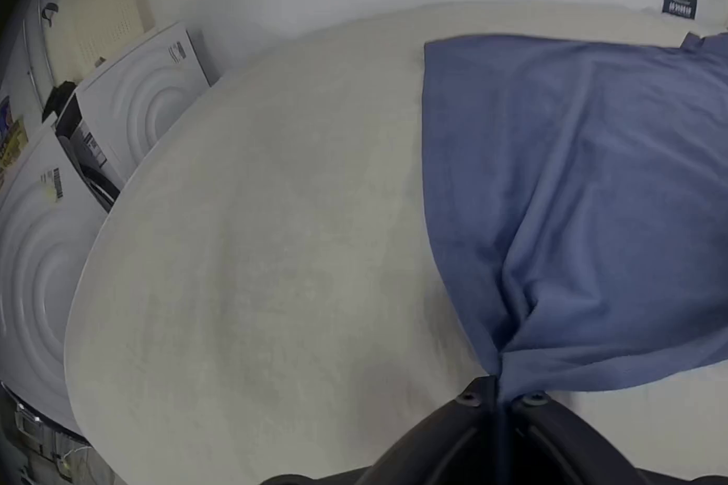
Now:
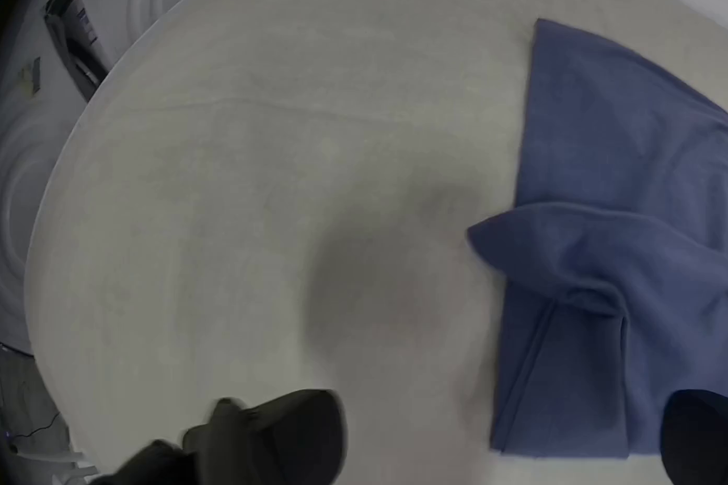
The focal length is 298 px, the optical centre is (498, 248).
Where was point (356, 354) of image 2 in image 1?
[333, 199]
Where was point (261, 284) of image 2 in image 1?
[276, 195]
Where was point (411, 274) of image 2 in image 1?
[364, 156]
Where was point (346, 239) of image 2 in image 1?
[326, 157]
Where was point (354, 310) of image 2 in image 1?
[332, 181]
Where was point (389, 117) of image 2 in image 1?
[343, 109]
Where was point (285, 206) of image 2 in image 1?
[290, 160]
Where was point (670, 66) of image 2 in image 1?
[533, 32]
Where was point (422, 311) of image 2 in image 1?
[371, 168]
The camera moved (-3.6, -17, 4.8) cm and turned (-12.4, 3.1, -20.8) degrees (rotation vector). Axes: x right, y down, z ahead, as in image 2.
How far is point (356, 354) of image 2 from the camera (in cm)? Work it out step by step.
Match in image 1: (333, 199)
Lens distortion: too large to triangulate
Estimated depth ~ 12.7 cm
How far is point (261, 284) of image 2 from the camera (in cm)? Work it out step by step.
Match in image 1: (276, 195)
Lens distortion: too large to triangulate
Estimated depth ~ 12.5 cm
